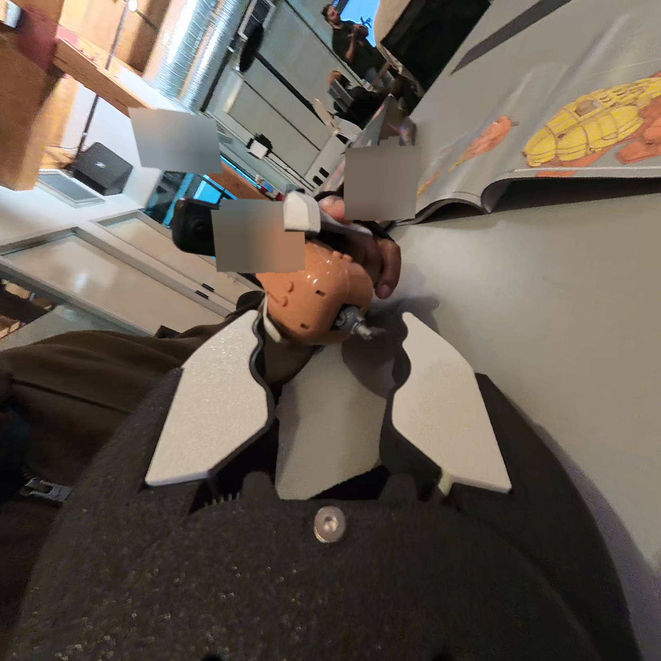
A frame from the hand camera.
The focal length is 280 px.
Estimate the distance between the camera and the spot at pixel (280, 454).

1.0ft

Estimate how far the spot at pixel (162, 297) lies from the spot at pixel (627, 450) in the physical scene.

11.2ft

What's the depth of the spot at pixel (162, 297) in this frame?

9.6ft

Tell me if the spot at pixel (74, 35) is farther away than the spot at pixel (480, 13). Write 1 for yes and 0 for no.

1

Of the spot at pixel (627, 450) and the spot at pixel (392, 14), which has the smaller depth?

the spot at pixel (627, 450)

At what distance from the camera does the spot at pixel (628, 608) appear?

0.3ft

